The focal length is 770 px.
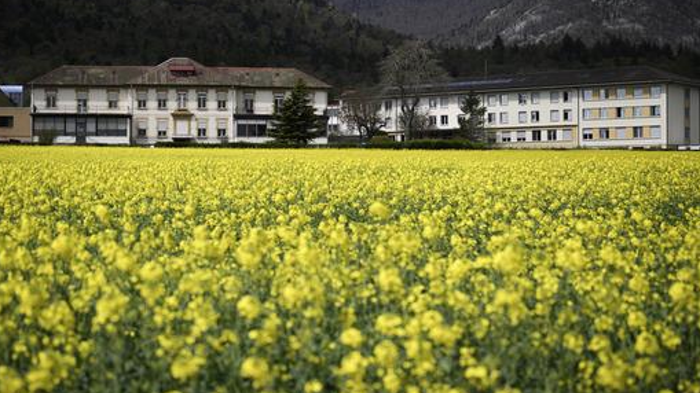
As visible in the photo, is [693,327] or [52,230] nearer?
[693,327]

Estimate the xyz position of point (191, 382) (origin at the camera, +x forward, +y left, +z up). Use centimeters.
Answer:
(446, 92, -109)

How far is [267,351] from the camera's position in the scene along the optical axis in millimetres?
4959

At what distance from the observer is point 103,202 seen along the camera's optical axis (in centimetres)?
1281

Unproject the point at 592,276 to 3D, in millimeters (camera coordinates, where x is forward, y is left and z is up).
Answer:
(6499, -2016, -670)

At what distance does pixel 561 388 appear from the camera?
5042 mm

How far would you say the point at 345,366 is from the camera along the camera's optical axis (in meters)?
3.98

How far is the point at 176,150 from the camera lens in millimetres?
51001

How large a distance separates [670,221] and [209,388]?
32.3ft

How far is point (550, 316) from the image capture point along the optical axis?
6.24 meters

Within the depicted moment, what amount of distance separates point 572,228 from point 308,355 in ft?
22.9

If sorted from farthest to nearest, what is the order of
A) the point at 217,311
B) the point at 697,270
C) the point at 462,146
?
1. the point at 462,146
2. the point at 697,270
3. the point at 217,311

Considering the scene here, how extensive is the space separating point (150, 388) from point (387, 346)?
1516 mm

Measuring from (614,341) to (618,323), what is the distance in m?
0.17

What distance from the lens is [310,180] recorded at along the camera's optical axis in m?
17.6

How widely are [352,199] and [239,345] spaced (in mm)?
8733

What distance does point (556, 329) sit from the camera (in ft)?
18.2

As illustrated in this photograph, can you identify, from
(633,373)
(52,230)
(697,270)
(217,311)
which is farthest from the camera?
(52,230)

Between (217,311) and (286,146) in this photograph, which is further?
(286,146)

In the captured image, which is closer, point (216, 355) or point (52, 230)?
point (216, 355)

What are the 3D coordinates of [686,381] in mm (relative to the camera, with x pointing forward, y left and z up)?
(4893, -2099, -1153)

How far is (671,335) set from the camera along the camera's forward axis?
17.1ft

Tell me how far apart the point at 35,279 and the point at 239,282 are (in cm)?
176
